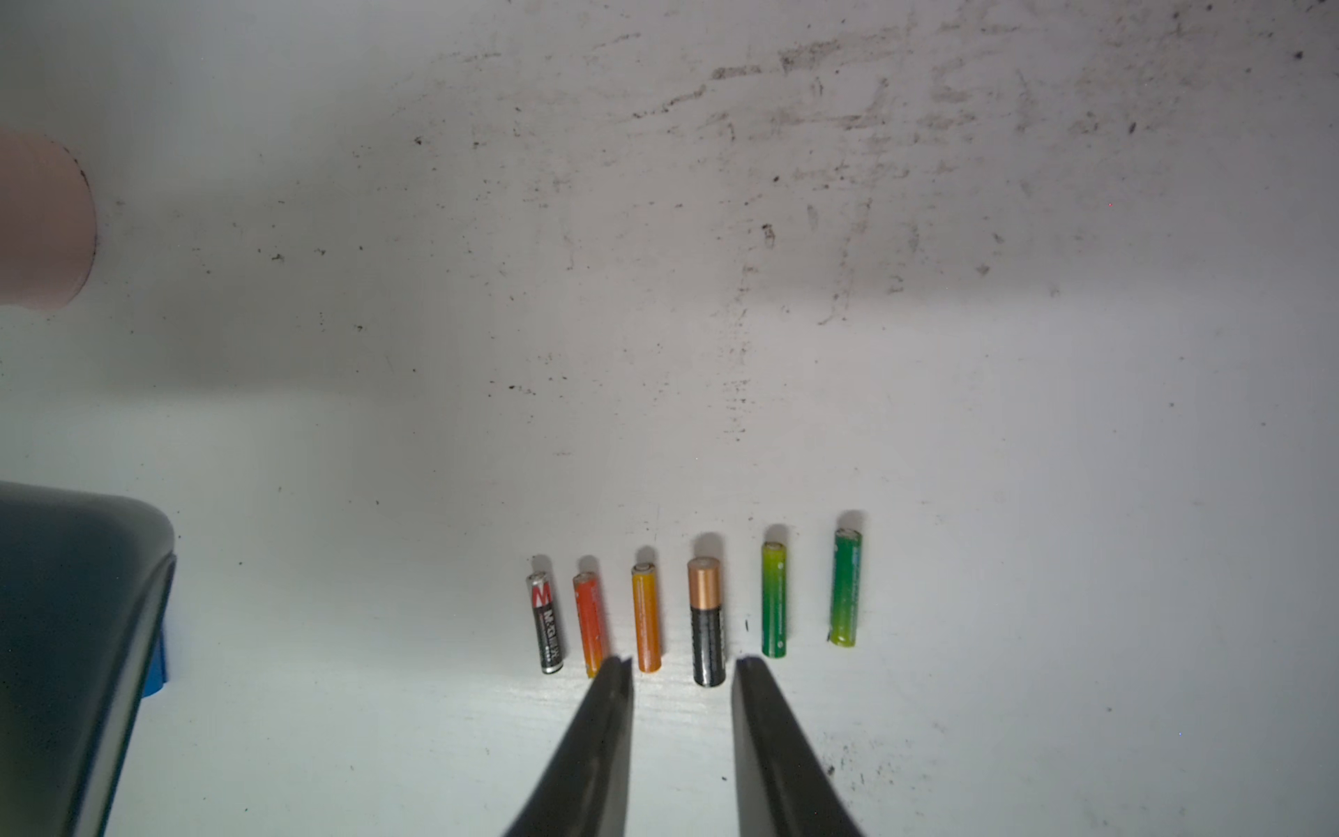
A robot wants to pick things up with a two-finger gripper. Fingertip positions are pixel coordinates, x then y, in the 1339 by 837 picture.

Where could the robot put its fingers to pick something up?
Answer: [[840, 478], [841, 688]]

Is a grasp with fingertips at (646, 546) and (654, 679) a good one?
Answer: Yes

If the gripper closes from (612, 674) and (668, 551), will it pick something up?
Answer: No

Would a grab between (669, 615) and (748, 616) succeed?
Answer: Yes

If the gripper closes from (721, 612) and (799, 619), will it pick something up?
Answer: No

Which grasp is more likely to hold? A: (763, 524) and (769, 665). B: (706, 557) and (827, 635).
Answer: A

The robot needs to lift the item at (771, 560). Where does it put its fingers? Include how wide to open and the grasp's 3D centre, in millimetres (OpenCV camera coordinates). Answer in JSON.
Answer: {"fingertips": [[761, 525], [776, 665]], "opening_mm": 57, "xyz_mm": [43, 70, 199]}

